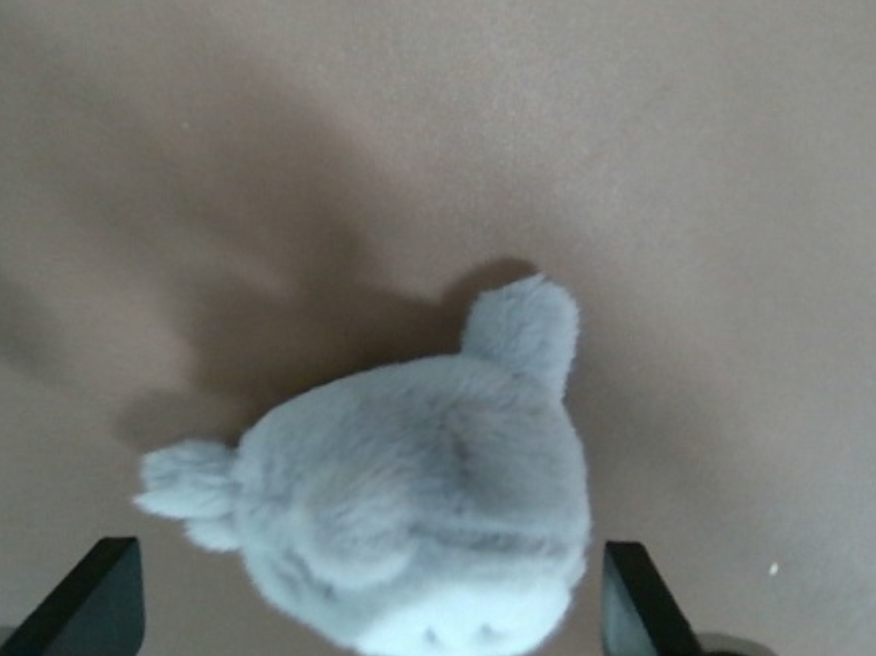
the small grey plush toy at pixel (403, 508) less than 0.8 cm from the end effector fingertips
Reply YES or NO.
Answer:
NO
